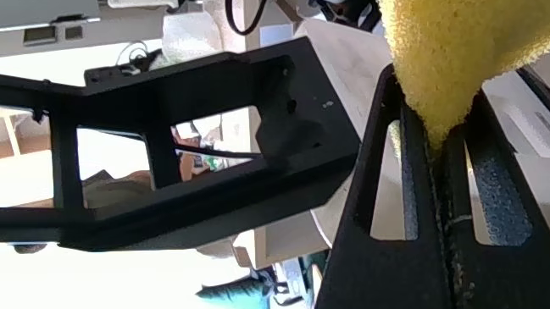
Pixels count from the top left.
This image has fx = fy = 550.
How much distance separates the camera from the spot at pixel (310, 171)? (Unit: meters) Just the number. 0.260
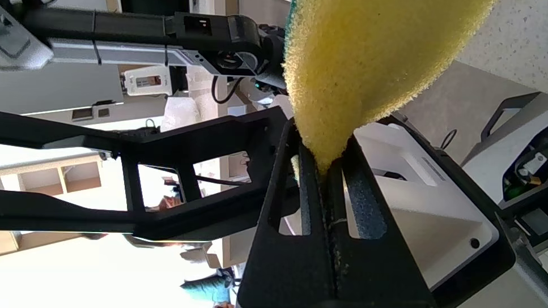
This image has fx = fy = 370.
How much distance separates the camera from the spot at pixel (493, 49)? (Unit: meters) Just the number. 0.325
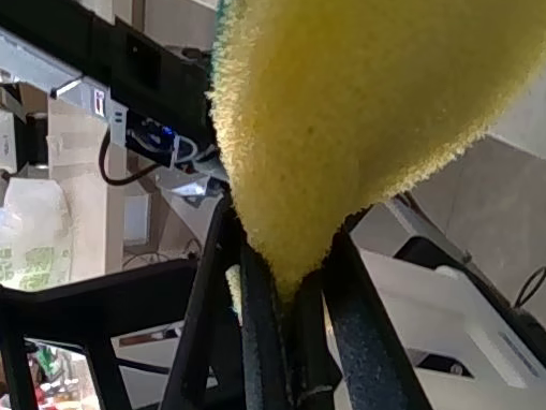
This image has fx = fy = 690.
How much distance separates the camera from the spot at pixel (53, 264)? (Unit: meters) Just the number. 1.718
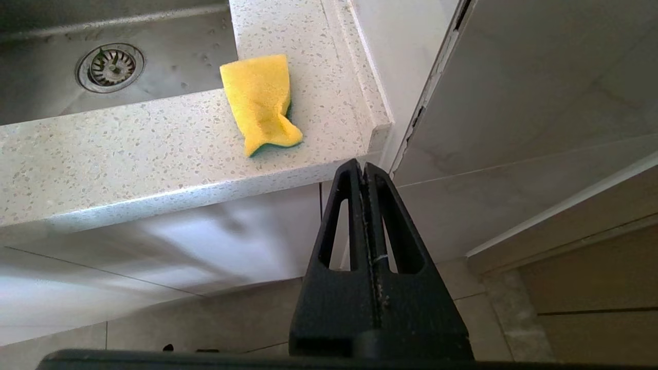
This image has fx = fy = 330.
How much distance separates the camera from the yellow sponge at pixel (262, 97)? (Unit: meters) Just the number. 0.275
